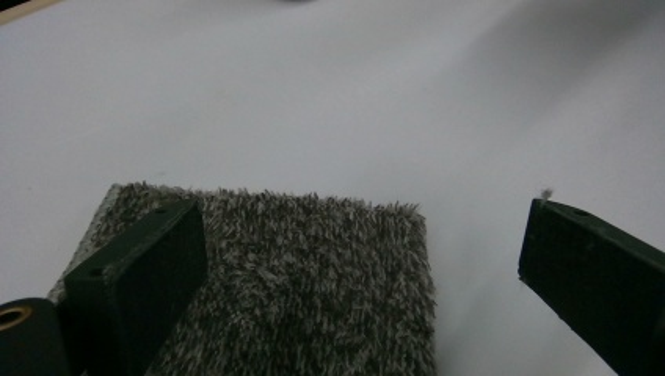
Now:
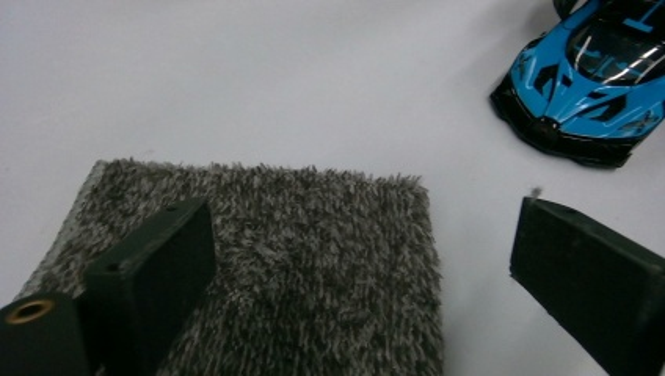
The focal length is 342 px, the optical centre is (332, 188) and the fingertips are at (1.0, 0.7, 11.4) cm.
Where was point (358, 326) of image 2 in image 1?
[353, 351]
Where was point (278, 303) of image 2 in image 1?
[277, 326]
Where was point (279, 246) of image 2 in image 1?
[281, 271]
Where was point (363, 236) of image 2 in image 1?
[361, 262]
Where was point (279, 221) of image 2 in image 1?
[281, 246]
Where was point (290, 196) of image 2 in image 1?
[292, 222]
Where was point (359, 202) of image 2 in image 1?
[358, 229]
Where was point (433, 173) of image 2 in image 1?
[432, 199]
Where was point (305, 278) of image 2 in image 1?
[303, 302]
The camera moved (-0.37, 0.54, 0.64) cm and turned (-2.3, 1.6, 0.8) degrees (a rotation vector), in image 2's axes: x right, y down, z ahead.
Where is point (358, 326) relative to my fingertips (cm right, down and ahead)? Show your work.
Match in image 1: (353, 351)
Lens distortion: small
Without the rotation = (353, 351) rotated by (2.3, -1.6, -0.8) degrees = (345, 334)
Parallax in x = 345 - 358 = -13 px
Pixels from centre = 345 - 332 = 13 px
Depth = (focal length × move right - pixels from centre × move ahead) / parallax = (342 × (-0.37) - 13 × 0.64) / (-13) = (-126.54 - 8.32) / (-13) = -134.86 / (-13) = 10.4 cm
Right of the camera = (x - centre x) × depth / focal length = (358 - 332) × 10.4 / 342 = 0.8 cm
Down from the camera = (y - centre y) × depth / focal length = (326 - 188) × 10.4 / 342 = 4.2 cm
From the fingertips = (right, down, depth) - fingertips = (0.8, 4.2, 10.4) - (1.0, 0.7, 11.4) = (-0.2, 3.5, -1.0) cm
If I closed now, would that point be between the fingertips? no
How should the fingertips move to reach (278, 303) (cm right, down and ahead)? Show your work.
Match in image 1: (277, 326)
Lens distortion: small
Without the rotation = (277, 326) rotated by (2.3, -1.6, -0.8) degrees = (270, 312)
Parallax in y = 312 - 303 = 9 px, too small to triangulate
Depth by eye ≈ 11.2 cm
Right of the camera = (x - centre x) × depth / focal length = (278 - 332) × 11.2 / 342 = -1.8 cm
Down from the camera = (y - centre y) × depth / focal length = (303 - 188) × 11.2 / 342 = 3.8 cm
From the fingertips = (right, down, depth) - fingertips = (-1.8, 3.8, 11.2) - (1.0, 0.7, 11.4) = (-2.8, 3.1, -0.2) cm
If I closed now, would that point be between the fingertips? no
